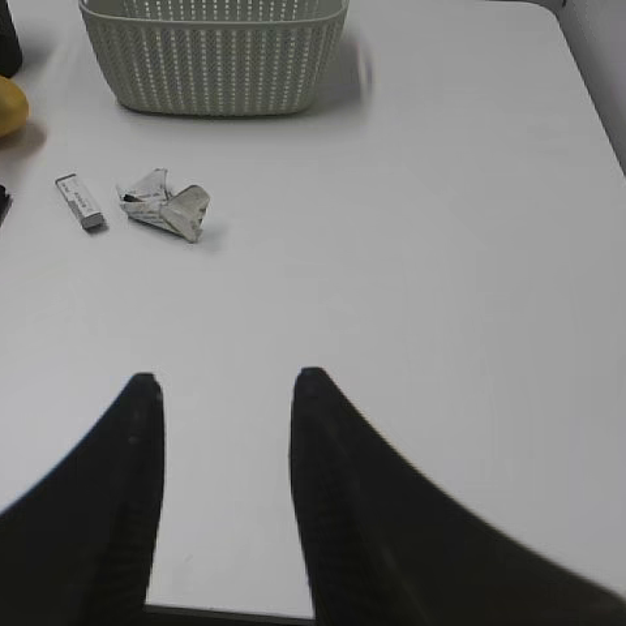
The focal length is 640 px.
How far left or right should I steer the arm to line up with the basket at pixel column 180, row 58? For the basket at pixel column 180, row 58: 30 millimeters left.
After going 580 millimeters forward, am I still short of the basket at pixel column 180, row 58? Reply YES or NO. NO
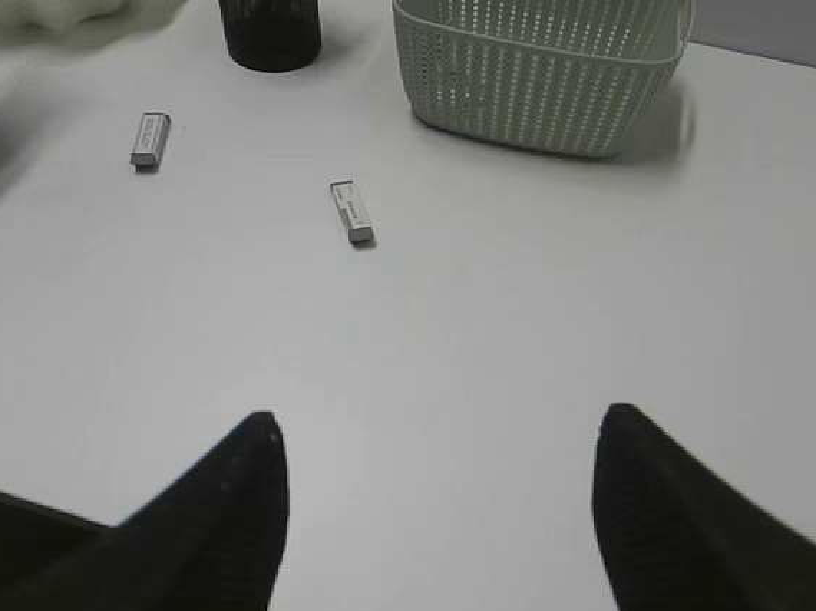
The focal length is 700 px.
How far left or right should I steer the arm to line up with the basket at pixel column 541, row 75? For the basket at pixel column 541, row 75: 71 millimeters right.
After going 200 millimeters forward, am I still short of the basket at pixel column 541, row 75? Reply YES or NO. YES
